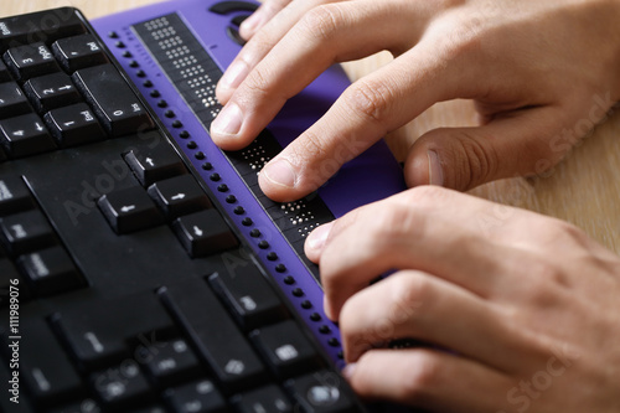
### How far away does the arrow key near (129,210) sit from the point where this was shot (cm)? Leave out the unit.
30.3

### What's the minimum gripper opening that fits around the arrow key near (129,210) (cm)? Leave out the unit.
1.7

